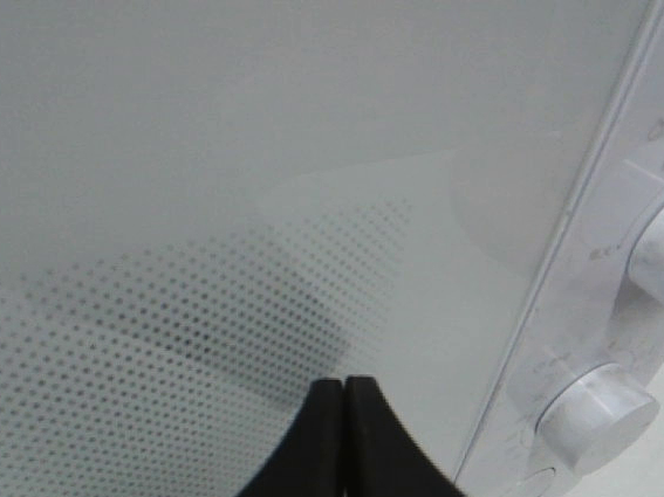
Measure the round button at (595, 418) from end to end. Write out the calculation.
Real size ~ 4.2 cm
Endpoints: (558, 456), (635, 380)
Size in the image = sqrt((635 - 558)**2 + (456 - 380)**2) = 108 px
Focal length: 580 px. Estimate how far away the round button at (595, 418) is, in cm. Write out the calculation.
Distance from the camera = focal length * real size / size in the image = 580 * 4.2 / 108 = 22.6 cm
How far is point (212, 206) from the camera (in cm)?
10.0
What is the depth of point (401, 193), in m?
0.123
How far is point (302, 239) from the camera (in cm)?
11.5
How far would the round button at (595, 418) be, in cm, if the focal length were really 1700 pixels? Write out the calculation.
Distance from the camera = focal length * real size / size in the image = 1700 * 4.2 / 108 = 66.1 cm
